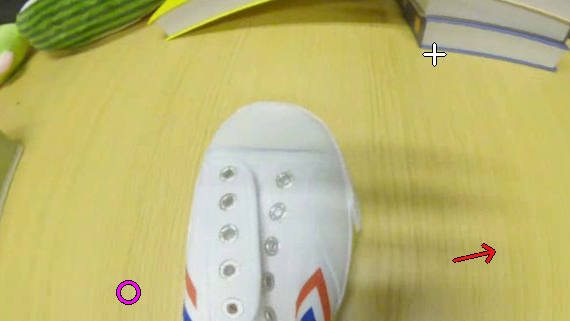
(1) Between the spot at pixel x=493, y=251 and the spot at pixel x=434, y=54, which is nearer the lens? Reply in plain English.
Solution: The spot at pixel x=493, y=251 sits closer.
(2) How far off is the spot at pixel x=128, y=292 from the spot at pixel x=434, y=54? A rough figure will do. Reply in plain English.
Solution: Close to 14 in.
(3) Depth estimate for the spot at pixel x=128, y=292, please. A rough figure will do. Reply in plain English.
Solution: Somewhere near 7 in.
